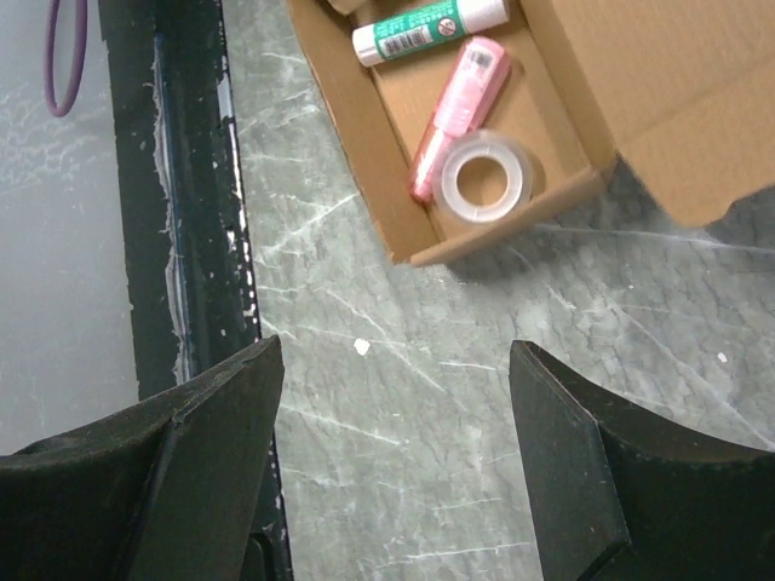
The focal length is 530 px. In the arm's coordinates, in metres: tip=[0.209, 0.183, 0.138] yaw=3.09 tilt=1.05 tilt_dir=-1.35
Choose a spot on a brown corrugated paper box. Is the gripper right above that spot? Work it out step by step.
Brown corrugated paper box: pixel (736, 91)
Going straight down, the gripper lands at: (516, 351)
Offset right in the picture ≈ 0.094 m
Offset up in the picture ≈ 0.082 m
Picture right, in the arm's axes = (cos(yaw), sin(yaw)) = (cos(3.09), sin(3.09)) = (-0.999, 0.052)
Picture up, in the arm's axes = (-sin(yaw), cos(yaw)) = (-0.052, -0.999)
Move = offset right · picture right + offset up · picture up = 0.094 · (-0.999, 0.052) + 0.082 · (-0.052, -0.999) = (-0.098, -0.077) m
Goal = tip + move = (0.209, 0.183) + (-0.098, -0.077) = (0.111, 0.106) m
Distance to move = √((-0.098)² + (-0.077)²) = 0.125 m
Lined up (within 0.02 m)? 0.125 ≥ 0.02, so no
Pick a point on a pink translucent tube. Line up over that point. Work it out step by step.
Pink translucent tube: pixel (469, 93)
Going straight down, the gripper lands at: (516, 351)
Offset right in the picture ≈ -0.015 m
Offset up in the picture ≈ 0.130 m
Picture right, in the arm's axes = (cos(yaw), sin(yaw)) = (cos(3.09), sin(3.09)) = (-0.999, 0.052)
Picture up, in the arm's axes = (-sin(yaw), cos(yaw)) = (-0.052, -0.999)
Move = offset right · picture right + offset up · picture up = -0.015 · (-0.999, 0.052) + 0.130 · (-0.052, -0.999) = (0.008, -0.131) m
Goal = tip + move = (0.209, 0.183) + (0.008, -0.131) = (0.217, 0.052) m
Distance to move = √(0.008² + (-0.131)²) = 0.131 m
Lined up to begin with (within 0.02 m)? 0.131 ≥ 0.02, so no
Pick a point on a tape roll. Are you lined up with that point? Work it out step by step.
Tape roll: pixel (483, 144)
Going straight down, the gripper lands at: (516, 351)
Offset right in the picture ≈ -0.009 m
Offset up in the picture ≈ 0.104 m
Picture right, in the arm's axes = (cos(yaw), sin(yaw)) = (cos(3.09), sin(3.09)) = (-0.999, 0.052)
Picture up, in the arm's axes = (-sin(yaw), cos(yaw)) = (-0.052, -0.999)
Move = offset right · picture right + offset up · picture up = -0.009 · (-0.999, 0.052) + 0.104 · (-0.052, -0.999) = (0.004, -0.104) m
Goal = tip + move = (0.209, 0.183) + (0.004, -0.104) = (0.213, 0.079) m
Distance to move = √(0.004² + (-0.104)²) = 0.104 m
Lined up (within 0.02 m)? 0.104 ≥ 0.02, so no
